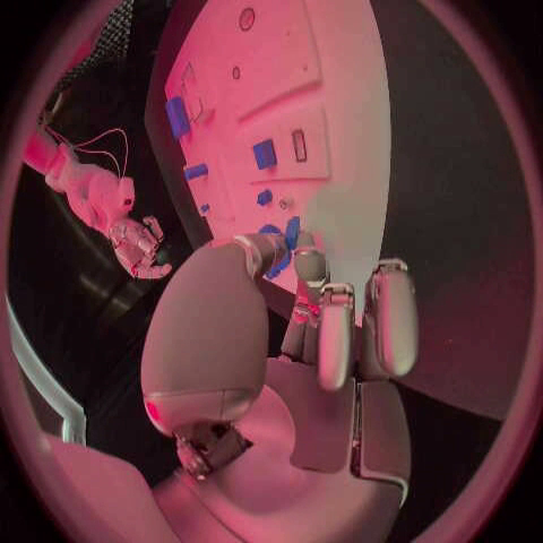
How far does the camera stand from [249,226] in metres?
0.259

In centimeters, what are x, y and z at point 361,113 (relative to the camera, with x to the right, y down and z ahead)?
(6.5, -9.4, 8.0)

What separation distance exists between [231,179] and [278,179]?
0.097 metres

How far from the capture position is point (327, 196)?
13.9 centimetres

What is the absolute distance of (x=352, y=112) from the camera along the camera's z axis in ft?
0.274

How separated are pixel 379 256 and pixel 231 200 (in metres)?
0.232

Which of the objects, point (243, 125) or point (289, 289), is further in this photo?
point (289, 289)

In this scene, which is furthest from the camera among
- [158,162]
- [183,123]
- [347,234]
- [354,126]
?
[158,162]

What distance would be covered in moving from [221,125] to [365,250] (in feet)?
0.728

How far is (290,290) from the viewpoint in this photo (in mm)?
276

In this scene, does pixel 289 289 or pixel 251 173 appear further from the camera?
pixel 289 289

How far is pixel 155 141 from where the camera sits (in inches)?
14.38

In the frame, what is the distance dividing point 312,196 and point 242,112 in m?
0.110

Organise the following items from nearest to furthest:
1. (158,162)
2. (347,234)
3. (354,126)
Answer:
(354,126)
(347,234)
(158,162)

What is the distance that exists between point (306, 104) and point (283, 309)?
31.9cm

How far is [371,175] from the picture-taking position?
101mm

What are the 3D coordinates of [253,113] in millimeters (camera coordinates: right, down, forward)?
(-22, -137, 133)

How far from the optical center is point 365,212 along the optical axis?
0.120 metres

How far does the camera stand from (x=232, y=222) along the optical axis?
290 mm

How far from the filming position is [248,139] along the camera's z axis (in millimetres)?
155

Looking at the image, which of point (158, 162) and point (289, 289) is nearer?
point (289, 289)

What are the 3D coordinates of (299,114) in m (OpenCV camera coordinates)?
(0.022, -0.110, 0.107)

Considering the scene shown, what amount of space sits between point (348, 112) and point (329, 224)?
9.0cm
